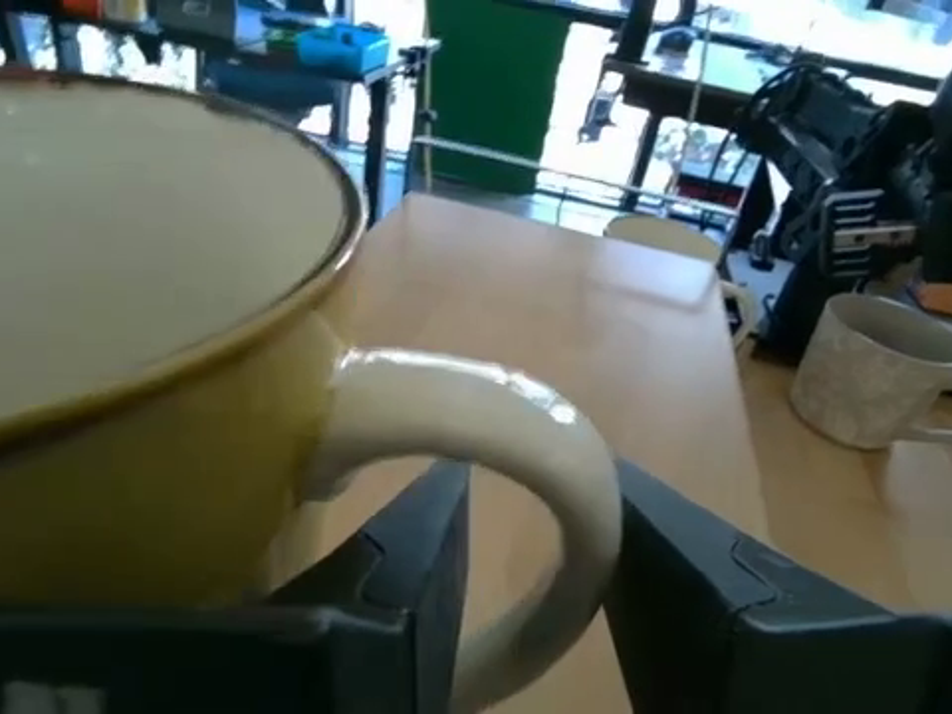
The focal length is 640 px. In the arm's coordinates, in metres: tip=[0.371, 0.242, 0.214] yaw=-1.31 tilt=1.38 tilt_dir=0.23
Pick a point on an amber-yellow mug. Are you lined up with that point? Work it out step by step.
Amber-yellow mug: at (100, 395)
Where the gripper would land if lowered straight down: (465, 712)
Gap right in the picture ≈ -0.048 m
Gap up in the picture ≈ -0.036 m (measured in the arm's xy plane; from this camera angle, the point appears above the landing spot)
Picture right, in the arm's axes = (cos(yaw), sin(yaw)) = (cos(-1.31), sin(-1.31)) = (0.258, -0.966)
Picture up, in the arm's axes = (-sin(yaw), cos(yaw)) = (0.966, 0.258)
Move = gap right × picture right + gap up × picture up = -0.048 × (0.258, -0.966) + (-0.036) × (0.966, 0.258) = (-0.047, 0.037) m
New position = tip + move = (0.371, 0.242) + (-0.047, 0.037) = (0.324, 0.279) m
Distance to move = √((-0.047)² + 0.037²) = 0.060 m
Lined up (within 0.02 m)? 0.060 ≥ 0.02, so no
